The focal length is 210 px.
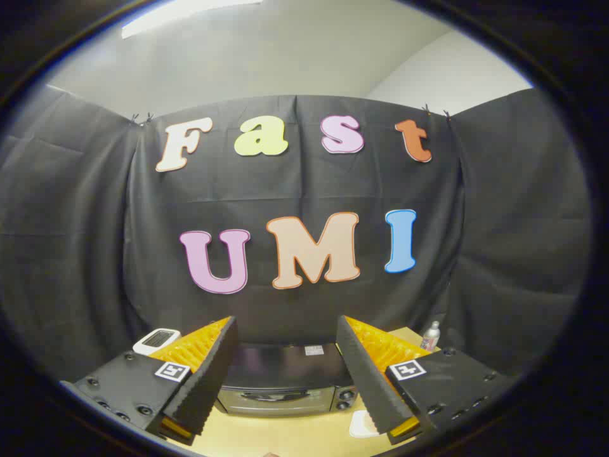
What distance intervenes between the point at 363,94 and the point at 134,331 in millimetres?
2096

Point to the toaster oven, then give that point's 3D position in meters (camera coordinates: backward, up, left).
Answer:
(285,381), at (-0.357, -0.407, 0.039)

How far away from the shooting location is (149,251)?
0.72 meters

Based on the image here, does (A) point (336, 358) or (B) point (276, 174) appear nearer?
(A) point (336, 358)

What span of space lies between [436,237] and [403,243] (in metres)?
0.20

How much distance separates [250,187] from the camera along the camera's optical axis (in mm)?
779

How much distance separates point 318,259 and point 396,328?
0.58 meters

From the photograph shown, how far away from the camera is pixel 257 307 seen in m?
0.77

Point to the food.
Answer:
(363,423)

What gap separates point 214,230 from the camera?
2.493 ft

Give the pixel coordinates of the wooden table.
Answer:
(288, 435)

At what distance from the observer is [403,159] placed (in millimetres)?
858

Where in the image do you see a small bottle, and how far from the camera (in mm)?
(431, 336), 542 mm

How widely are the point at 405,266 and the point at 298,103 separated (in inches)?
39.12

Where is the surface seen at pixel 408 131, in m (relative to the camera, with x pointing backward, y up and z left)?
(-0.867, 0.582, -0.546)

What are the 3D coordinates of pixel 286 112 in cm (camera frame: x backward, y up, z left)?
(-80.3, 60.8, 7.3)

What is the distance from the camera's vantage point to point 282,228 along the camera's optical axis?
0.78 metres

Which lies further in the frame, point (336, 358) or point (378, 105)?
point (378, 105)

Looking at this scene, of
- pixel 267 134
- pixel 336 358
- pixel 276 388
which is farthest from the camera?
pixel 267 134

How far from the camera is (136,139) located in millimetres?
721

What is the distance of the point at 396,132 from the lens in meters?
0.86
